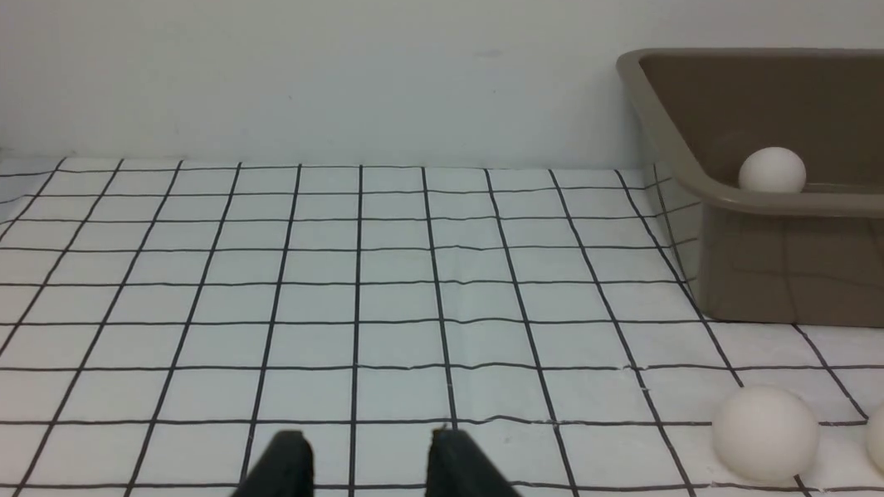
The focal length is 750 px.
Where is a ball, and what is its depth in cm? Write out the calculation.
Pixel: (764, 427)
Edges: (765, 387), (765, 481)
Span in the image = 481 - 387 = 94 px
Actual span ≈ 4.0 cm
Depth = focal length * actual span / span in the image = 750 * 4.0 / 94 = 31.9 cm
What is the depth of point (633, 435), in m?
0.333
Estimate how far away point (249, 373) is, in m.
0.373
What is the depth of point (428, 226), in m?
0.495
